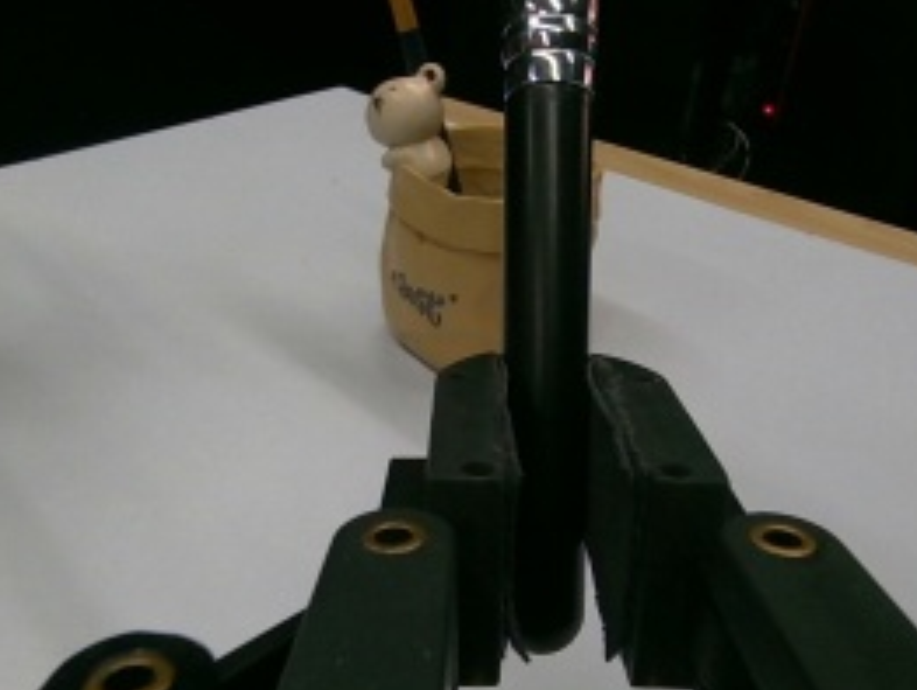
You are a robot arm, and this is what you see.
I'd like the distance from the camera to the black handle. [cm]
8.6 centimetres
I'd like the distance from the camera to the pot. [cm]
26.3 centimetres
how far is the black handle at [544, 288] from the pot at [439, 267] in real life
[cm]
18.0 centimetres
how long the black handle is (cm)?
6.7 centimetres
